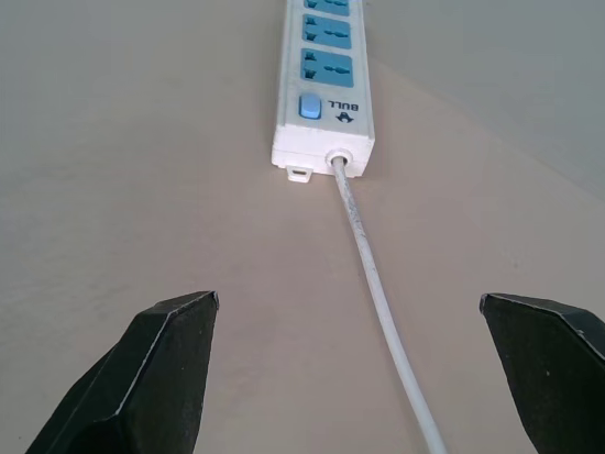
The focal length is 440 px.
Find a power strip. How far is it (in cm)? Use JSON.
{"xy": [323, 118], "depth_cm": 24.3}
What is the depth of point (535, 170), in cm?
32.2
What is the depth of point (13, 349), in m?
0.185
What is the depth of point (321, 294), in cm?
23.6
